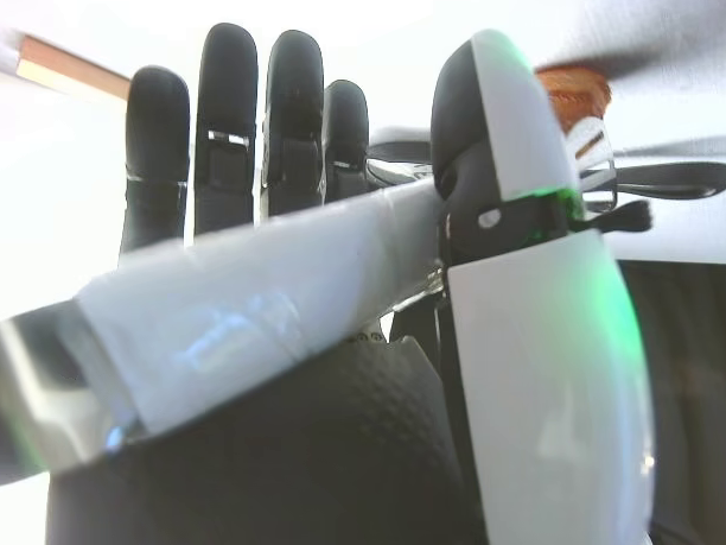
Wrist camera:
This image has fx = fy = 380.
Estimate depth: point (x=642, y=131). 211mm
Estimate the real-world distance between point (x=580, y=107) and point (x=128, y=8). 215mm
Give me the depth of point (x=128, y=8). 175mm
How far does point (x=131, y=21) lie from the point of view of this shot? 184mm
